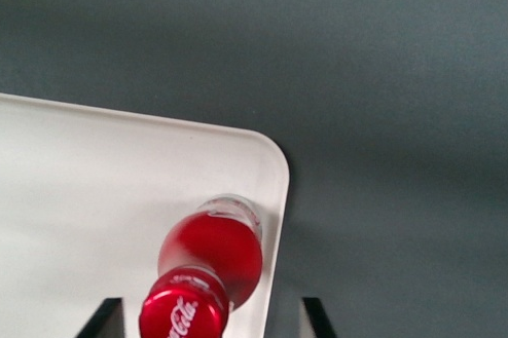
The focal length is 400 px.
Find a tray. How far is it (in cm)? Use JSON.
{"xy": [38, 207], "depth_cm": 30.9}
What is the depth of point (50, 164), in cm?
30.7
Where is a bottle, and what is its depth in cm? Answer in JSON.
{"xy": [210, 256], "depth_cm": 16.9}
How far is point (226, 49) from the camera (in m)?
0.300
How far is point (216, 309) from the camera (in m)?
0.122
